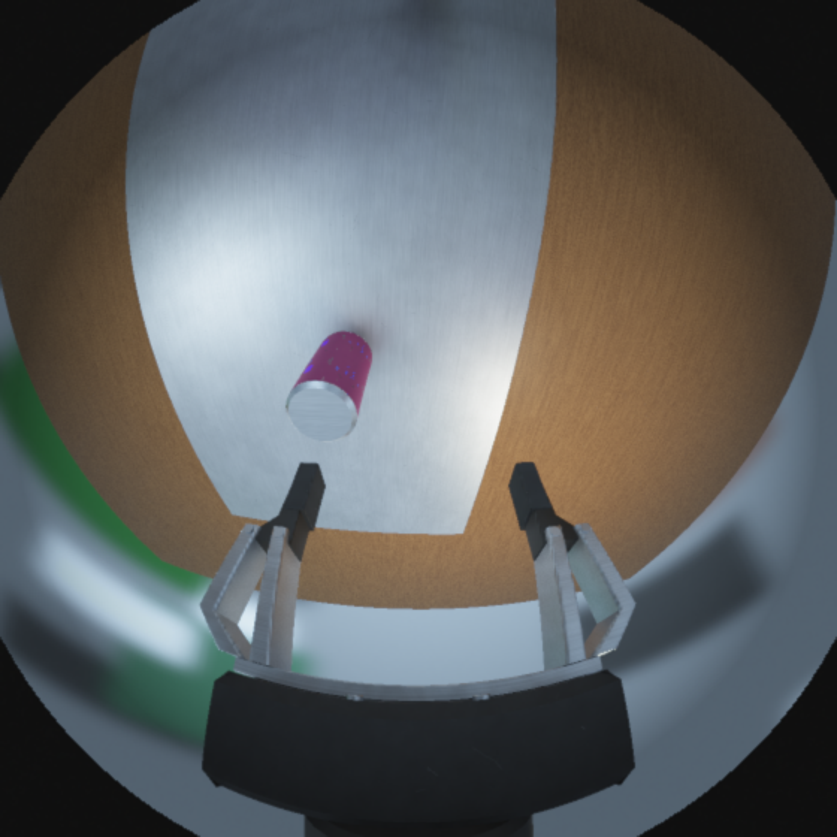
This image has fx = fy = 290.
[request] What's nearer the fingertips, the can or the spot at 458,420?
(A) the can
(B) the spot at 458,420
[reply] (A) the can
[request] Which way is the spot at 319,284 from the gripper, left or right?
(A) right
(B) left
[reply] (B) left
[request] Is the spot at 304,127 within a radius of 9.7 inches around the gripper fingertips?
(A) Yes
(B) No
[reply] (B) No
